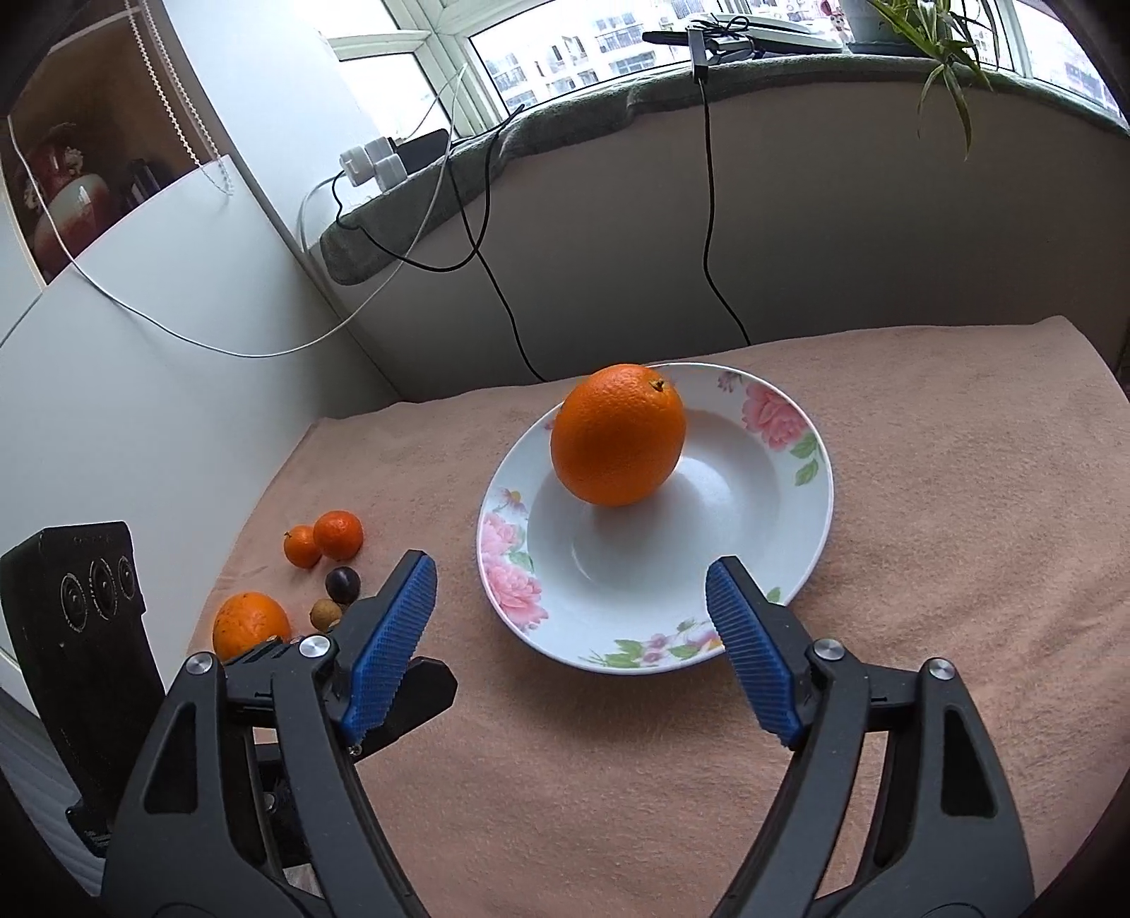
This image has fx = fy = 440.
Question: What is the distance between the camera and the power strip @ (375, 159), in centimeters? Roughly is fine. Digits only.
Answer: 40

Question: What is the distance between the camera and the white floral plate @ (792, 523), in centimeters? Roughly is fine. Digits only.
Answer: 17

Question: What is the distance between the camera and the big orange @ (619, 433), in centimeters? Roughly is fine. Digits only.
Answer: 19

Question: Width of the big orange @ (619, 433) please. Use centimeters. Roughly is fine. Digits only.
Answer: 6

